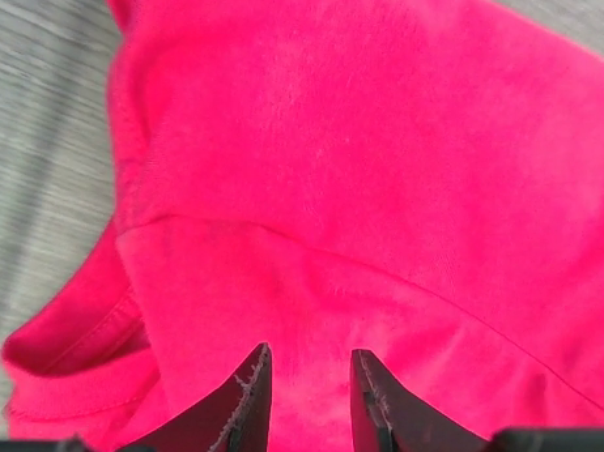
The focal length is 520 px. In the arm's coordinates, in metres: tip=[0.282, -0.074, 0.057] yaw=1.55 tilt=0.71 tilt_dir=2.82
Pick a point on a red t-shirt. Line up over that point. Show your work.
Red t-shirt: at (386, 167)
Spot straight below the gripper: (292, 332)
Offset right in the image ≈ 0.035 m
Offset up in the image ≈ 0.057 m
Image right, in the arm's axes = (cos(yaw), sin(yaw)) = (cos(1.55), sin(1.55)) = (0.021, 1.000)
Image up, in the arm's axes = (-sin(yaw), cos(yaw)) = (-1.000, 0.021)
Move = offset right × image right + offset up × image up = 0.035 × (0.021, 1.000) + 0.057 × (-1.000, 0.021) = (-0.056, 0.036) m
Target = tip + move = (0.282, -0.074) + (-0.056, 0.036) = (0.226, -0.038) m
Length of the move = √((-0.056)² + 0.036²) = 0.067 m
Lined up to begin with (within 0.02 m)? 0.067 ≥ 0.02, so no
